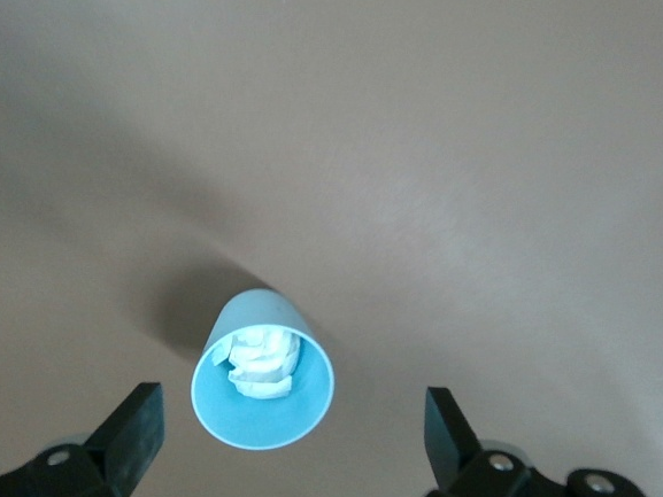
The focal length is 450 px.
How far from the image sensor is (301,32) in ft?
0.89

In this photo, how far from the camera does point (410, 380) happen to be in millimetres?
348

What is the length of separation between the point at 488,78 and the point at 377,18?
3.37 inches

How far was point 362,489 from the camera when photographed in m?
0.37

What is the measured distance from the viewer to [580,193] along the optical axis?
0.33m

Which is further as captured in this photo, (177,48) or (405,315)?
(405,315)

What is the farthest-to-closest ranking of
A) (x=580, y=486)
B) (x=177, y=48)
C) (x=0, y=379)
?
(x=0, y=379) → (x=177, y=48) → (x=580, y=486)

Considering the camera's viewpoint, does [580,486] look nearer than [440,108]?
Yes

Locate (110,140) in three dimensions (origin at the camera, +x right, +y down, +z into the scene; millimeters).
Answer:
(-135, -66, 267)

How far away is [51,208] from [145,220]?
5.6 cm

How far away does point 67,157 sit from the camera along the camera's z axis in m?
0.27

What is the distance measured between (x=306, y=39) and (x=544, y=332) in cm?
28.3

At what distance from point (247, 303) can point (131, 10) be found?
18.5cm

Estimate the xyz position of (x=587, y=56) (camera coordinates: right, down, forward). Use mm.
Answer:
(177, -133, 306)

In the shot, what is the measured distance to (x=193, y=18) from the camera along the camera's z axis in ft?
0.85

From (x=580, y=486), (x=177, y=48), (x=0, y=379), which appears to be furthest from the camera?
(x=0, y=379)

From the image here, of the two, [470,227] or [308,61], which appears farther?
[470,227]

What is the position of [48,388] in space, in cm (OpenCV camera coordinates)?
(-19.3, 9.6, 29.9)

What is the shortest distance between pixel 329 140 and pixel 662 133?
251 mm

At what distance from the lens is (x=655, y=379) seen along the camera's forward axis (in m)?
0.39

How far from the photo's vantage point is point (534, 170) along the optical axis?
1.054 ft

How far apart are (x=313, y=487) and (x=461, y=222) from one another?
240 mm

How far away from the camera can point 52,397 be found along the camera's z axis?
0.30m
